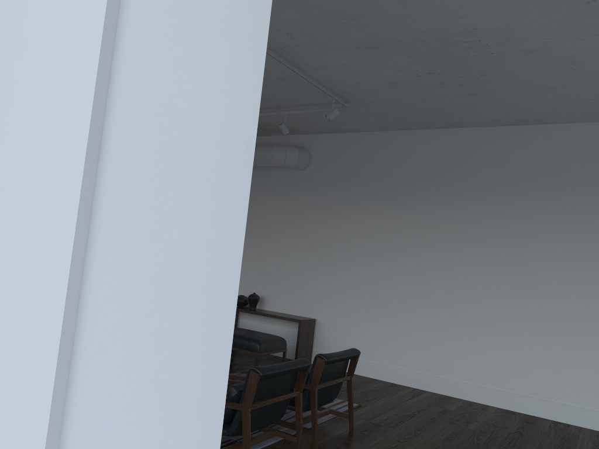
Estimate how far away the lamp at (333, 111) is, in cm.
552.4
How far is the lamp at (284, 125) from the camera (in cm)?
632.7
